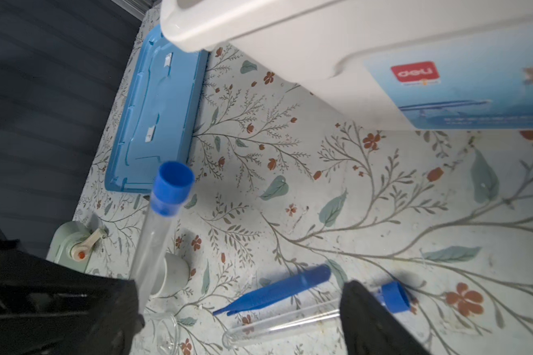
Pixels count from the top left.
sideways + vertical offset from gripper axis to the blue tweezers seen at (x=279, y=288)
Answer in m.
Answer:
0.034 m to the right, then 0.109 m down.
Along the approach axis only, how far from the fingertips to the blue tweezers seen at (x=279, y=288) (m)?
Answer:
0.082 m.
